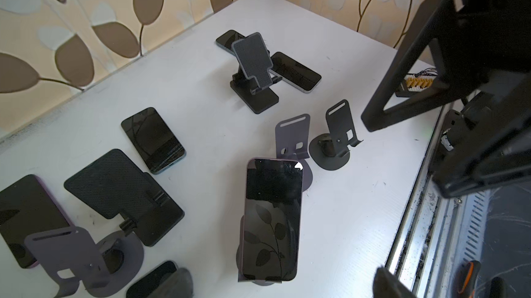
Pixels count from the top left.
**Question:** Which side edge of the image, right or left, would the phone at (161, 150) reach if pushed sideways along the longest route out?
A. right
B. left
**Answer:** A

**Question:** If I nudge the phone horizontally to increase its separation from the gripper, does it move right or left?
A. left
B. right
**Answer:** A

